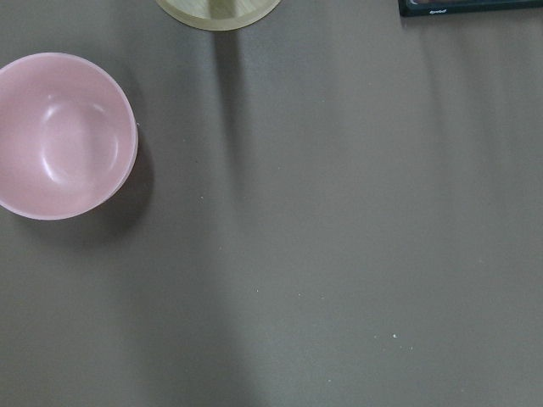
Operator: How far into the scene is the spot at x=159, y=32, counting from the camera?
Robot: 0.375 metres
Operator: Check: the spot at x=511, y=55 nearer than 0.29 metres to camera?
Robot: No
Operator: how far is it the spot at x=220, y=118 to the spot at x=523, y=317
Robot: 0.348 metres
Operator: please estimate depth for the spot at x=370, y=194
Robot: 0.375 metres
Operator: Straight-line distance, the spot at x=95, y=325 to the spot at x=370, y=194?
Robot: 0.286 metres
